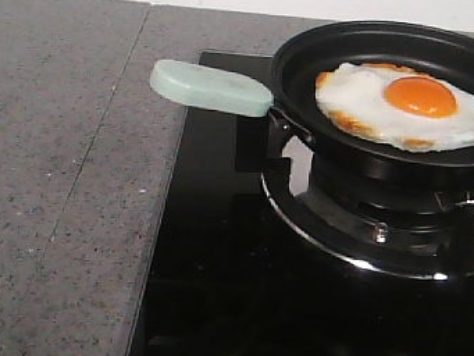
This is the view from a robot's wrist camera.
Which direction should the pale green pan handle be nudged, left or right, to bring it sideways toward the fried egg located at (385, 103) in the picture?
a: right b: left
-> a
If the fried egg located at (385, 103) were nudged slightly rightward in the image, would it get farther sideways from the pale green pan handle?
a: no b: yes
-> b
